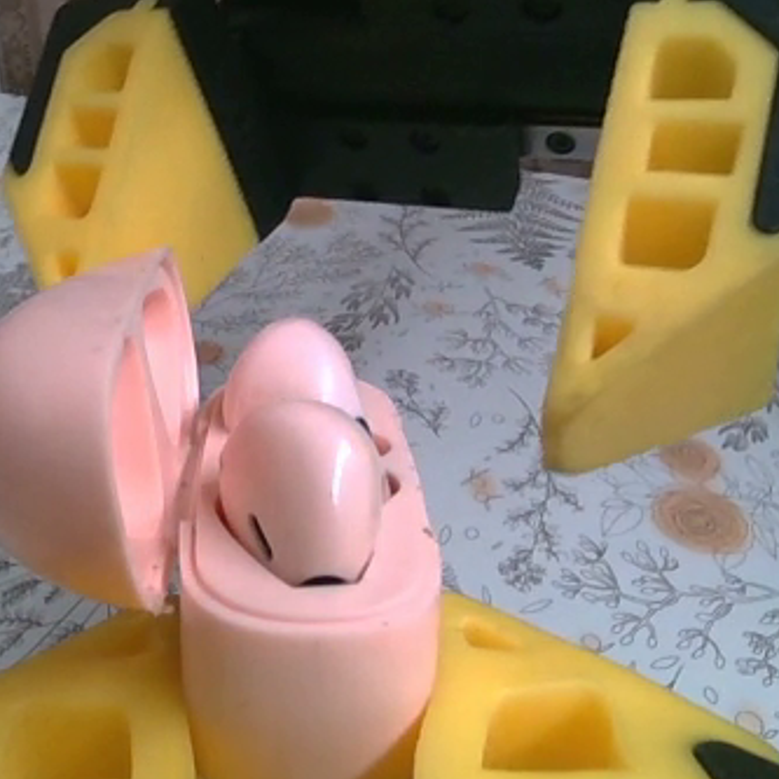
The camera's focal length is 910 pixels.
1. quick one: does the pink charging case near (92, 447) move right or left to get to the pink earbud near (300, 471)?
right
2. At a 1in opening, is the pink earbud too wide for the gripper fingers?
no
